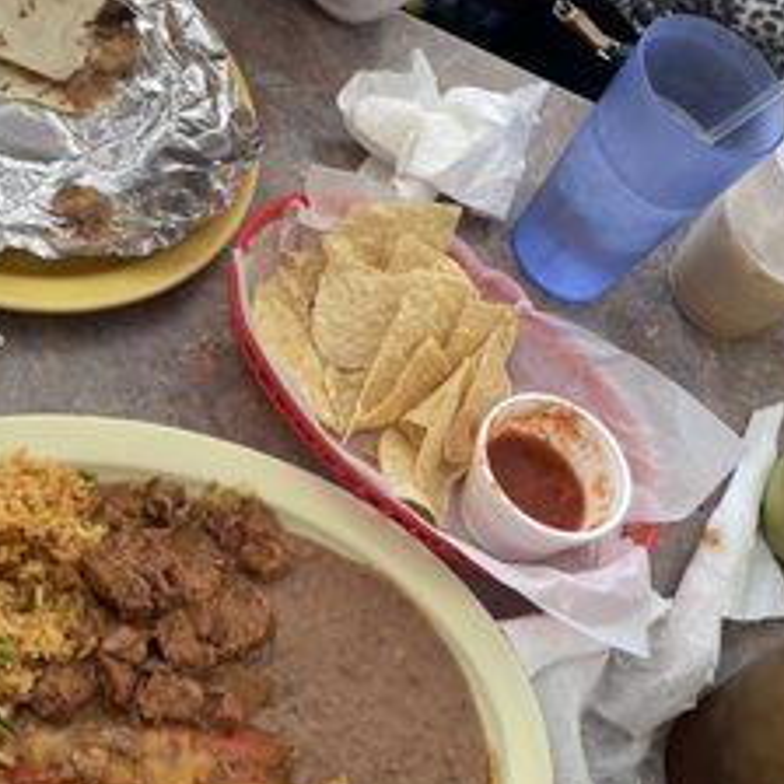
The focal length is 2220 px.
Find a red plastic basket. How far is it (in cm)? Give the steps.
Location: (309, 421)
Endpoints: (229, 264), (467, 565)
Span in the image = sqrt((467 - 229)^2 + (565 - 264)^2) = 384 px
Real span: about 13.8 cm
Depth = focal length * real span / span in the image = 2220 * 13.8 / 384 = 79.8 cm
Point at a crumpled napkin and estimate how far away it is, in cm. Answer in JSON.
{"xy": [677, 663], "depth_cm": 79.8}
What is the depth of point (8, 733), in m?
0.71
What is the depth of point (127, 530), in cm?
75.5
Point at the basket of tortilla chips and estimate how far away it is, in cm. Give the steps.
Location: (439, 372)
Endpoints: (246, 232), (652, 533)
Span in the image = sqrt((652 - 246)^2 + (533 - 232)^2) = 505 px
Real span: about 18.7 cm
Depth = focal length * real span / span in the image = 2220 * 18.7 / 505 = 82.2 cm
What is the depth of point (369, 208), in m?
0.84
